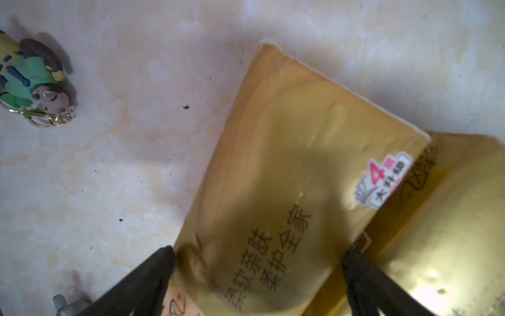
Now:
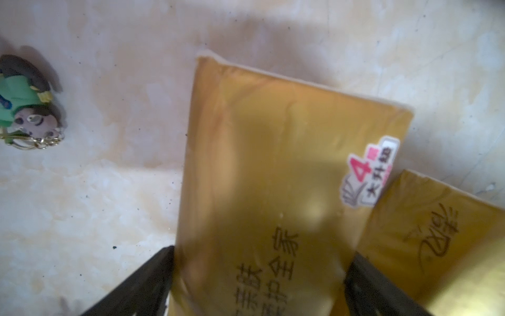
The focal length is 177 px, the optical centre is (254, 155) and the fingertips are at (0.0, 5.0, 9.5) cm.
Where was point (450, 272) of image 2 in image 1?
[426, 202]
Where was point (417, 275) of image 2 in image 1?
[398, 212]
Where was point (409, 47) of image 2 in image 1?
[391, 9]
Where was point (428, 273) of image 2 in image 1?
[407, 208]
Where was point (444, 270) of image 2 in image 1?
[421, 201]
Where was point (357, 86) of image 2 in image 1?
[343, 51]
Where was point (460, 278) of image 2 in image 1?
[435, 206]
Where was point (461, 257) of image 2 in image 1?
[436, 186]
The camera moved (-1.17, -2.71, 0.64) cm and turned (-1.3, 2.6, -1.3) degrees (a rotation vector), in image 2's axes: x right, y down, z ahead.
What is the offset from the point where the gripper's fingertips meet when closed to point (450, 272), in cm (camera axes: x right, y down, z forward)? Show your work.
Match in image 1: (426, 202)
Lens distortion: small
Corrected for the turn = (426, 202) rotated by (1.3, -2.6, 1.3) degrees = (409, 200)
Shift in y = 200 - 272 = -72 px
Pixels from centre = 200 - 155 = 45 px
Depth = (focal length * move down - pixels from centre * move ahead) / shift = (177 * (-2.71) - 45 * 0.64) / (-72) = (-479.67 - 28.8) / (-72) = -508.47 / (-72) = 7.1 cm
Right of the camera: about 7.8 cm
Down from the camera: about 4.4 cm
From the fingertips = (right, down, depth) - fingertips = (7.8, 4.4, 7.1) - (0.0, 5.0, 9.5) = (7.8, -0.6, -2.4) cm
Between the fingers? no
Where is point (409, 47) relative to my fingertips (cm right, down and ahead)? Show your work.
Match in image 1: (391, 9)
Lens distortion: small, but non-square pixels can throw off triangulation
Estimated depth: about 11.7 cm
Right of the camera: about 10.2 cm
Down from the camera: about -6.7 cm
From the fingertips = (right, down, depth) - fingertips = (10.2, -6.7, 11.7) - (0.0, 5.0, 9.5) = (10.2, -11.7, 2.2) cm
Between the fingers? no
